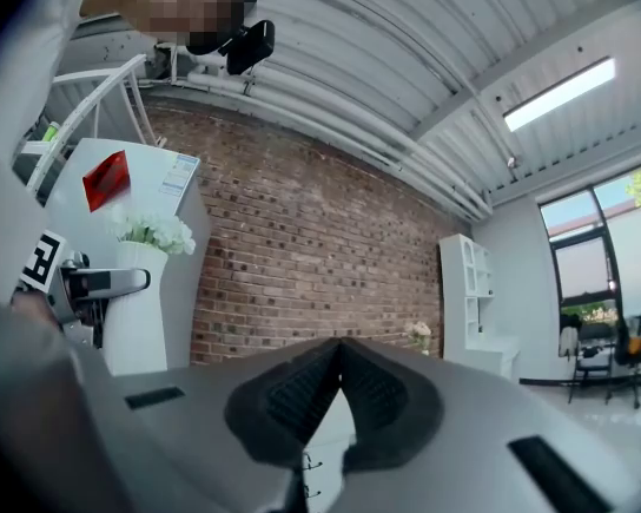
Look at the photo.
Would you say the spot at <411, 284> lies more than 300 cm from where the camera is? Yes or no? No.
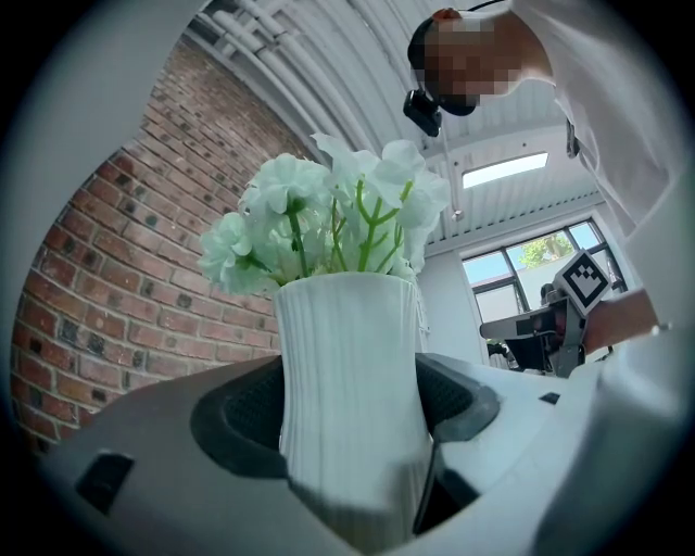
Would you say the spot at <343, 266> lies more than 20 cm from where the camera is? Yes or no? No.
